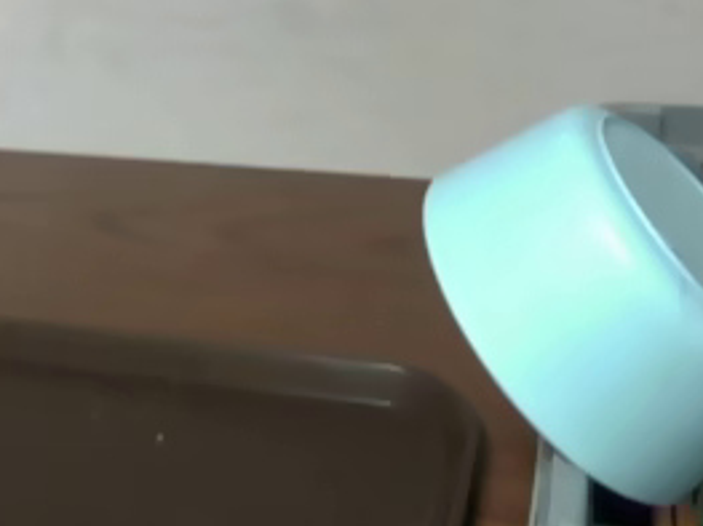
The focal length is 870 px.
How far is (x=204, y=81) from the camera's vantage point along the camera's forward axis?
634 millimetres

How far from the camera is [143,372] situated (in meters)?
0.419

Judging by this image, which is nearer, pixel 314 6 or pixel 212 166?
pixel 314 6

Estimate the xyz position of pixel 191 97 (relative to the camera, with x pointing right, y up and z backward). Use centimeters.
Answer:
(-11.6, 12.0, -64.2)

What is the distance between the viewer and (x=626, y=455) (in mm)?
206

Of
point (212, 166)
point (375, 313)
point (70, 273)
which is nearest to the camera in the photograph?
point (375, 313)

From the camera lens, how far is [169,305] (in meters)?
0.479

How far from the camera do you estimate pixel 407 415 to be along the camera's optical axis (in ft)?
1.251

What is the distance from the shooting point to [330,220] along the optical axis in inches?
22.42

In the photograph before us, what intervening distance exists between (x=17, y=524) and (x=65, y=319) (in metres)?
0.156

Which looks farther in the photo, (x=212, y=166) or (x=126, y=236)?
(x=212, y=166)

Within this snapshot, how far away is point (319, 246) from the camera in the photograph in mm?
535

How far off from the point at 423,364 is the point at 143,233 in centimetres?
22.7

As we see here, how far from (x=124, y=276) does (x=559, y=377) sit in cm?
35.9

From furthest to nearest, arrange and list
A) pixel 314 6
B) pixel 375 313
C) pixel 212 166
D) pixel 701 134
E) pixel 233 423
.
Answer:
pixel 212 166, pixel 314 6, pixel 375 313, pixel 701 134, pixel 233 423

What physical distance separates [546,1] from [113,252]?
1.025 feet

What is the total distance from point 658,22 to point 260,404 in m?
0.347

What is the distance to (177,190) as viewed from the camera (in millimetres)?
616

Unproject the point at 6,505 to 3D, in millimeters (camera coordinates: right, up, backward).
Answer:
(-136, -96, -342)

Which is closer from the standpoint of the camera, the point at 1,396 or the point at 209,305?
the point at 1,396

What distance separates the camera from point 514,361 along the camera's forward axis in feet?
0.677

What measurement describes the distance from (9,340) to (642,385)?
342mm

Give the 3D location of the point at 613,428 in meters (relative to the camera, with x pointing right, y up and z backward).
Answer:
(0.063, -0.040, -0.204)
